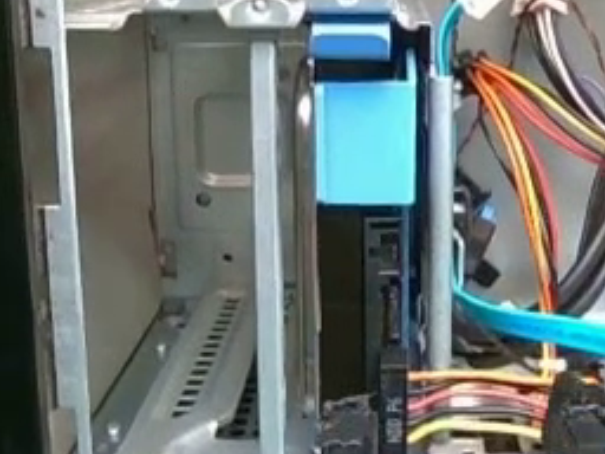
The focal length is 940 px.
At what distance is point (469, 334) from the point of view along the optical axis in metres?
0.263

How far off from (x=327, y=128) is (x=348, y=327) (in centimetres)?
4.7

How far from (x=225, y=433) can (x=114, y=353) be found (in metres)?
0.053

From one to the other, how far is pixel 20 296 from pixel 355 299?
0.071m

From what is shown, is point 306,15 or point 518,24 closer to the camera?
point 306,15

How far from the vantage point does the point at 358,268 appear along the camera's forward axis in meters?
0.212

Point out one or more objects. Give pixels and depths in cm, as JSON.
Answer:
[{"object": "disk", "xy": [358, 240], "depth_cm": 21.0}]

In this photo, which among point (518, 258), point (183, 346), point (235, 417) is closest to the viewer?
point (235, 417)

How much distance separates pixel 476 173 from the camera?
35.3 cm

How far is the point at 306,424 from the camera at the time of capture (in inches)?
9.00

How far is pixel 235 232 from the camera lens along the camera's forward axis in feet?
1.228

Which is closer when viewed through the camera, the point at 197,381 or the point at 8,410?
the point at 8,410

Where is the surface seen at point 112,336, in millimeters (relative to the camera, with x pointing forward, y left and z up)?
(298, 57, -33)

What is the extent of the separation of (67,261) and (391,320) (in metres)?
0.072

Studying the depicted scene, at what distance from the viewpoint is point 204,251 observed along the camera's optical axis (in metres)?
0.376

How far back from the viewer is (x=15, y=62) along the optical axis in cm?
18.4

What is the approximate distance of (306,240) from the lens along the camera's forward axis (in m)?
0.216

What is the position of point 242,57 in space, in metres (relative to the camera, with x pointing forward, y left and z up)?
(0.354, 0.023, 0.064)
